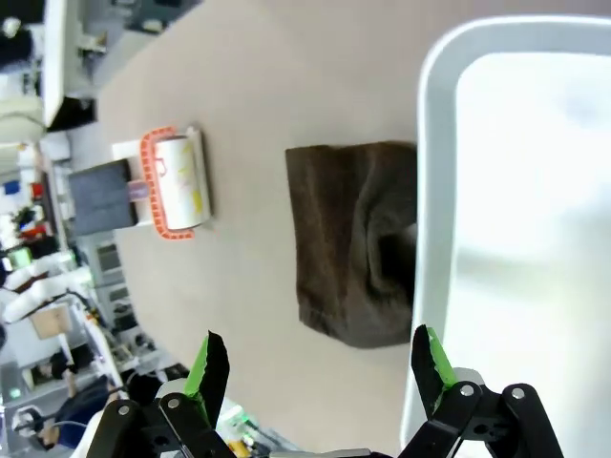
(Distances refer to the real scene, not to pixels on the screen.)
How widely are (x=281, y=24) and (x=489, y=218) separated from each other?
238 millimetres

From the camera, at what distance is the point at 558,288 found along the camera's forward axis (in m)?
0.18

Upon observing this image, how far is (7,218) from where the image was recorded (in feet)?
5.17

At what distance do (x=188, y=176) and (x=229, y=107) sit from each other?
3.58 inches

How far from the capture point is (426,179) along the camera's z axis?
200 mm

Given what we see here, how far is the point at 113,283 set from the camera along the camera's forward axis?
1.91 meters

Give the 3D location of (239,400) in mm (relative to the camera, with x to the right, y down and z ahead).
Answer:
(-109, 267, 520)

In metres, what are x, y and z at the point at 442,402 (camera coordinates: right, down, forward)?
(0.039, 0.048, 0.087)

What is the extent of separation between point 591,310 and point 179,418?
0.23m

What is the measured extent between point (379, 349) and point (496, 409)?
8.38 inches

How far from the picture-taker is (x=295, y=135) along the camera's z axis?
0.30 metres

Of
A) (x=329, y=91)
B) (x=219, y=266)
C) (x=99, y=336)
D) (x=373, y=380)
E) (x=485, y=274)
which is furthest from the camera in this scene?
(x=99, y=336)

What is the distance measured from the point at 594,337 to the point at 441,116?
17.5cm

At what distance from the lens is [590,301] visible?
0.531 ft

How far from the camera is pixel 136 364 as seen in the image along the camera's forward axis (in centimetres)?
203.1

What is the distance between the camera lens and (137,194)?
1.255 ft

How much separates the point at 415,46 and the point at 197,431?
0.24m

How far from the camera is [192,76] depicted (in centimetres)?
38.4

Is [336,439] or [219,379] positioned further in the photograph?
[336,439]

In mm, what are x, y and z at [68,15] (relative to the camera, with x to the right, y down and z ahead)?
(-1106, -1029, 1106)

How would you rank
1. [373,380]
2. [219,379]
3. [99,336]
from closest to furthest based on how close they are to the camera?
[219,379], [373,380], [99,336]

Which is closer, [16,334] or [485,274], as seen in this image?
[485,274]

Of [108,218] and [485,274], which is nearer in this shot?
[485,274]
